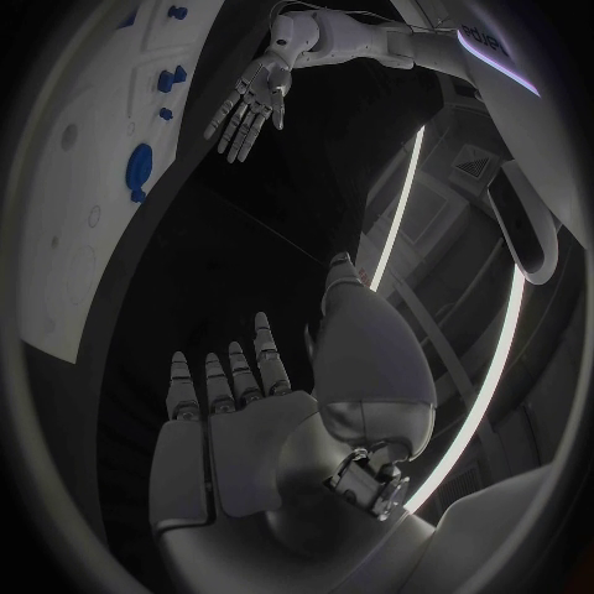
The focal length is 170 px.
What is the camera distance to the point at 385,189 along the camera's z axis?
254.5cm

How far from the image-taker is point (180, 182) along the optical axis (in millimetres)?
400
